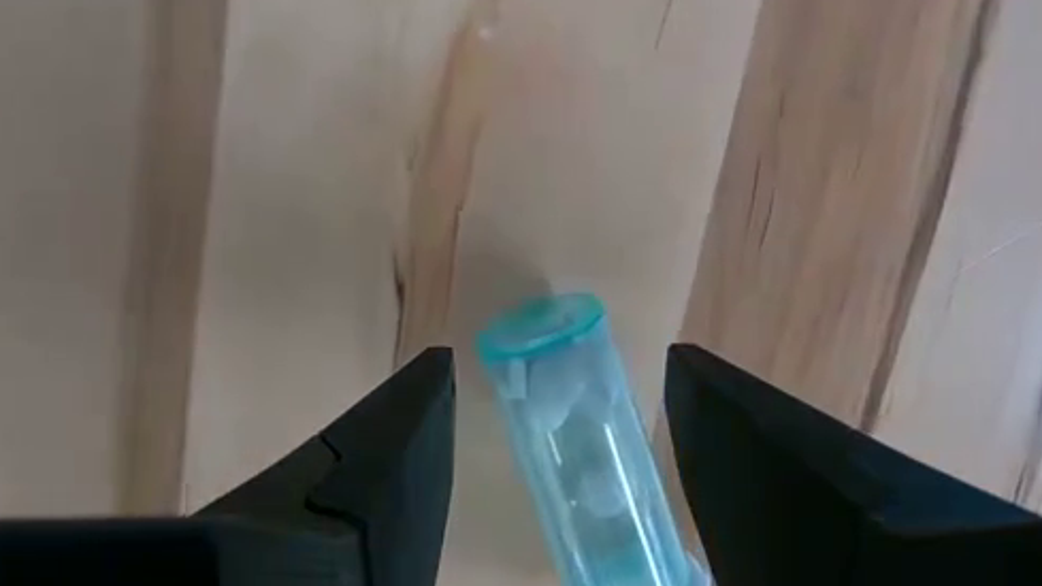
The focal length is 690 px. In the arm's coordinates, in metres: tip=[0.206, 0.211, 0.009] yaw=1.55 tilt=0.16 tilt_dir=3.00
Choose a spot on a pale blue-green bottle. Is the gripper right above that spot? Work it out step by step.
Pale blue-green bottle: at (584, 467)
Where the gripper would land: (565, 352)
Gap right in the image ≈ 0.004 m
Gap up in the image ≈ -0.022 m
Image right, in the arm's axes = (cos(yaw), sin(yaw)) = (cos(1.55), sin(1.55)) = (0.021, 1.000)
Image up, in the arm's axes = (-sin(yaw), cos(yaw)) = (-1.000, 0.021)
Move = gap right × image right + gap up × image up = 0.004 × (0.021, 1.000) + (-0.022) × (-1.000, 0.021) = (0.022, 0.004) m
New position = tip + move = (0.206, 0.211) + (0.022, 0.004) = (0.228, 0.215) m
Distance to move = √(0.022² + 0.004²) = 0.022 m
Lined up (within 0.02 m)? 0.022 ≥ 0.02, so no
